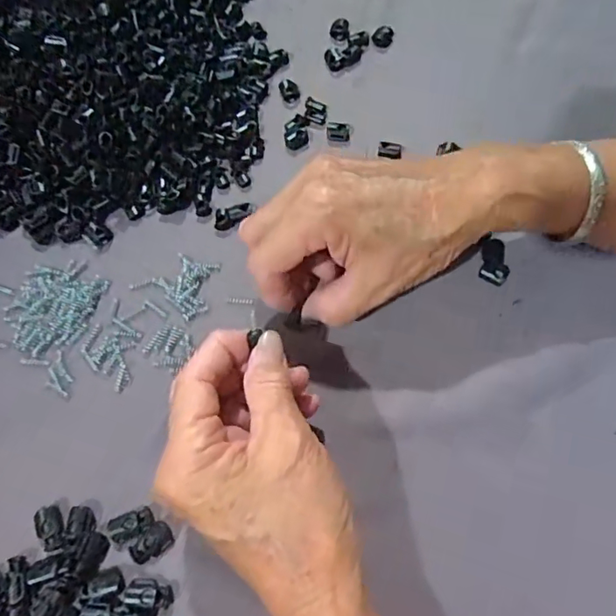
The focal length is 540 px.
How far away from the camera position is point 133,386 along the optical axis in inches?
11.67

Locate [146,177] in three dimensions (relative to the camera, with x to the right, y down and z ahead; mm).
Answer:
(-102, -83, 342)

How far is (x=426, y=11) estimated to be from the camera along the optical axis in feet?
1.419

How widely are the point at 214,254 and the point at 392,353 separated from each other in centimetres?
12.3

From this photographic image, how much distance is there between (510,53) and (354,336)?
304mm

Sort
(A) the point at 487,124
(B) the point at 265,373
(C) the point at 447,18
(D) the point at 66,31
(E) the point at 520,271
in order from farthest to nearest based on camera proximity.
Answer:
(A) the point at 487,124 → (C) the point at 447,18 → (D) the point at 66,31 → (E) the point at 520,271 → (B) the point at 265,373

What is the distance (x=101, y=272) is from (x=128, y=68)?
0.145m

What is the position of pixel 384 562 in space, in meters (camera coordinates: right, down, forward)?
(0.036, 0.121, 0.256)

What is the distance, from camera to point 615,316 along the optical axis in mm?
310

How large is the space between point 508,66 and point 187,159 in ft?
0.969

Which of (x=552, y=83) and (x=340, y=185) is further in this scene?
(x=552, y=83)

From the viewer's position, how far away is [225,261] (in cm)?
32.7

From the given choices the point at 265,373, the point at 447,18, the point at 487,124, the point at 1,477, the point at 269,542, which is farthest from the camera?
the point at 487,124

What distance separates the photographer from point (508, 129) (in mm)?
514

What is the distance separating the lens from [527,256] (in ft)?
1.037

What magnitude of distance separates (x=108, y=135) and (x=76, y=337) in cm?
12.7

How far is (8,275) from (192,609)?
218 millimetres

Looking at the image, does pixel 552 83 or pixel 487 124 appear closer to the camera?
pixel 552 83

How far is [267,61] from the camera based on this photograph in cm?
38.5

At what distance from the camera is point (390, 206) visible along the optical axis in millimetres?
251

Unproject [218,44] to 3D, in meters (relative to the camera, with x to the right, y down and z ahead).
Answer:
(-0.065, -0.192, 0.393)

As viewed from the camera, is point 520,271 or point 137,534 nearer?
point 137,534

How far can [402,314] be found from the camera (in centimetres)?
31.3
